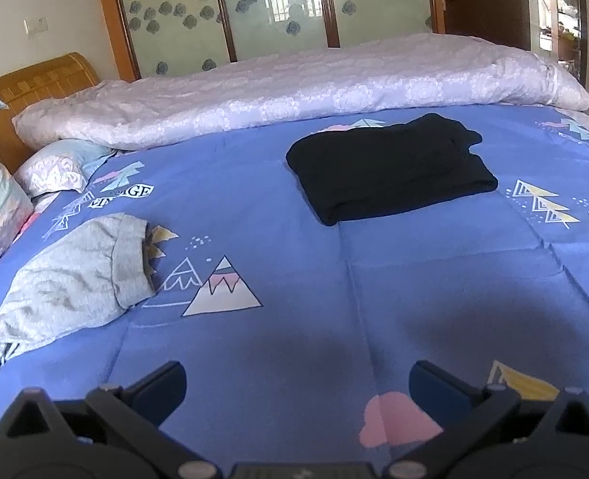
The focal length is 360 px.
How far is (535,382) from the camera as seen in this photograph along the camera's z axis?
21.9cm

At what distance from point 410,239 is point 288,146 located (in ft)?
1.352

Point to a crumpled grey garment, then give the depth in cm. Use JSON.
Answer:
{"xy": [73, 283], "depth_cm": 38.6}

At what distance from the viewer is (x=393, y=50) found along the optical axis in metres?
1.153

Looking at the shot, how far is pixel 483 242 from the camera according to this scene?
0.379m

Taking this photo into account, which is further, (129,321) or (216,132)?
(216,132)

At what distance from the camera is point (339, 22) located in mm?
1989

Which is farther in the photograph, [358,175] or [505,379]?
[358,175]

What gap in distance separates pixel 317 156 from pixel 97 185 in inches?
23.98

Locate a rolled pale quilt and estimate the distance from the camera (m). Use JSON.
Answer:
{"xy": [293, 91], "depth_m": 0.908}

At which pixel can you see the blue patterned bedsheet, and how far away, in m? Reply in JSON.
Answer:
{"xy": [293, 250], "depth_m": 0.428}

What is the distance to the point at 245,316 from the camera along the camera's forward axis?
350mm

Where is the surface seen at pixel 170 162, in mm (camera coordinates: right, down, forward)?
(-297, -191, 806)

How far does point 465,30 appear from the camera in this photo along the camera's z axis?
6.384 ft

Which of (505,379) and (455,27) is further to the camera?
(455,27)

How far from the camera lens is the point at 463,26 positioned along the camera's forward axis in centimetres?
192.8

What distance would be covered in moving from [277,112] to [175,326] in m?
0.688

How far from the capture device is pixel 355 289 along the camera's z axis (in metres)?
0.353

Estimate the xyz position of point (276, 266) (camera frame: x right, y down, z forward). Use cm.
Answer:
(-2.0, 3.1, 41.0)

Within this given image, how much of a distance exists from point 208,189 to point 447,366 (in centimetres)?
50.6
